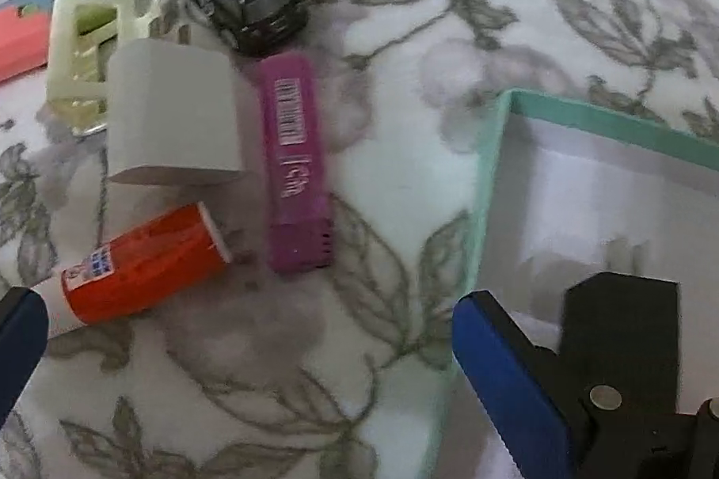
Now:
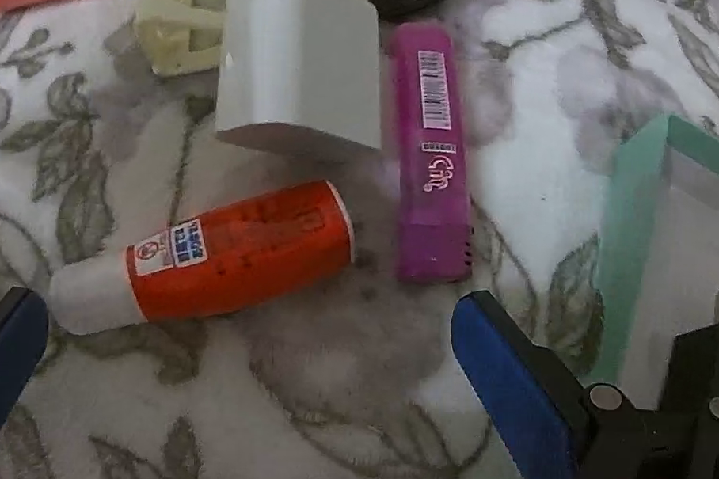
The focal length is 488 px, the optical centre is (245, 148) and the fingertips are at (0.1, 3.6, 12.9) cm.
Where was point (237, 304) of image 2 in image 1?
[143, 304]
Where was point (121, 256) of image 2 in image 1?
[58, 278]
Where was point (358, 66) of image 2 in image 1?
[211, 108]
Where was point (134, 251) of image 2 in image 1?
[66, 273]
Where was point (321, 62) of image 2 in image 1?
[173, 114]
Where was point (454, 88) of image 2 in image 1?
[311, 105]
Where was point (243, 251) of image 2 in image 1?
[137, 263]
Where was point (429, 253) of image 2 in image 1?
[292, 247]
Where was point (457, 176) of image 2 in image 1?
[313, 180]
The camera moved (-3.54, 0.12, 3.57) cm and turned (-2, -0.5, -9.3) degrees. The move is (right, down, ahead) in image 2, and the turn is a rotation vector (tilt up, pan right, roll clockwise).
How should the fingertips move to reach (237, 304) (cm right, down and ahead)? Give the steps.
Same point in image 1: (143, 304)
Lens distortion: small
With the camera's turn undone = (143, 304) rotated by (2, 0.5, 9.3) degrees = (126, 267)
Disparity in x = 126 − 237 = -111 px
Pixels from centre = 126 − 245 = -119 px
Depth = (focal length × move right − pixels from centre × move ahead) ÷ disparity = (488 × (-3.54) − (-119) × 3.57) ÷ (-111) = (-1727.52 − (-424.83)) ÷ (-111) = -1302.69 ÷ (-111) = 11.7 cm
Right of the camera ≈ -0.2 cm
Down from the camera ≈ 3.9 cm
Offset = (right, down, depth) − fingertips = (-0.2, 3.9, 11.7) − (0.1, 3.6, 12.9) = (-0.3, 0.3, -1.2) cm
Between the fingers? yes
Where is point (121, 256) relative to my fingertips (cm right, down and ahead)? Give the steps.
Same point in image 1: (58, 278)
Lens distortion: too large to triangulate
Depth by eye ≈ 11.1 cm
Right of the camera ≈ -2.9 cm
Down from the camera ≈ 2.6 cm
Offset = (right, down, depth) − fingertips = (-2.9, 2.6, 11.1) − (0.1, 3.6, 12.9) = (-3.0, -1.0, -1.8) cm
Between the fingers? maybe
